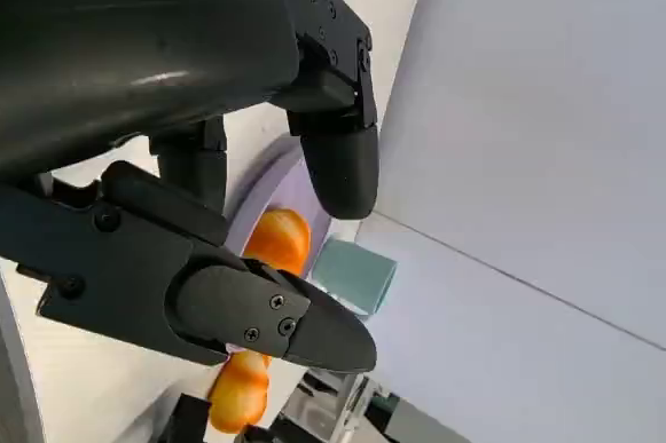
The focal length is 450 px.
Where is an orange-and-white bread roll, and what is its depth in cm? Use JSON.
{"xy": [239, 395], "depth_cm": 44.7}
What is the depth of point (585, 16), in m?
0.509
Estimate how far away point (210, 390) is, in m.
0.466
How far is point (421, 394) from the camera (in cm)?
88.9
